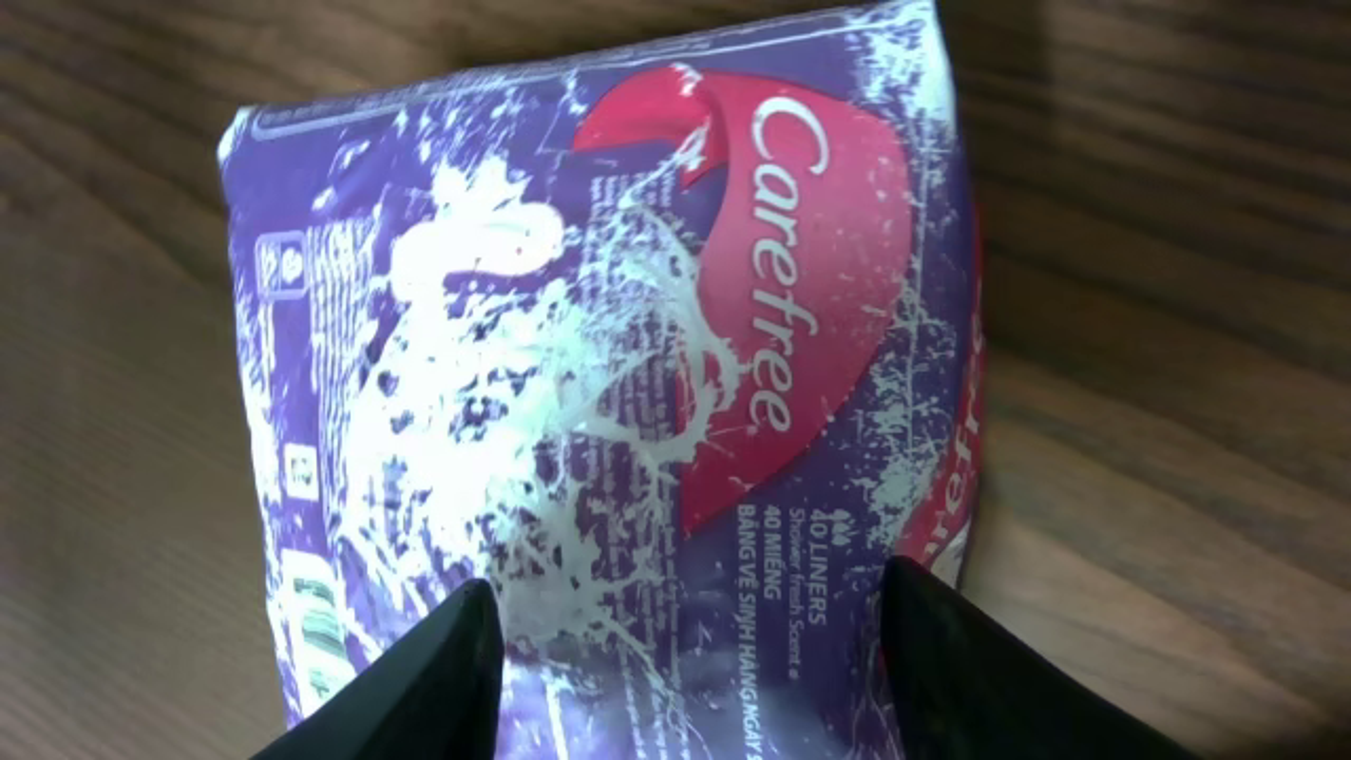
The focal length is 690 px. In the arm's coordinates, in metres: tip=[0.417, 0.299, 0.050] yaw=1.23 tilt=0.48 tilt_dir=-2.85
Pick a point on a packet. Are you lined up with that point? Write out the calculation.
Packet: at (613, 347)
Spot straight below the gripper: (668, 628)
Error right in the picture ≈ -0.004 m
Error up in the picture ≈ 0.039 m
Picture right, in the arm's axes = (cos(yaw), sin(yaw)) = (cos(1.23), sin(1.23)) = (0.334, 0.942)
Picture up, in the arm's axes = (-sin(yaw), cos(yaw)) = (-0.942, 0.334)
Move = error right · picture right + error up · picture up = -0.004 · (0.334, 0.942) + 0.039 · (-0.942, 0.334) = (-0.038, 0.009) m
Goal = tip + move = (0.417, 0.299) + (-0.038, 0.009) = (0.379, 0.308) m
Length of the move = √((-0.038)² + 0.009²) = 0.039 m
Lined up (within 0.02 m)? 0.039 ≥ 0.02, so no
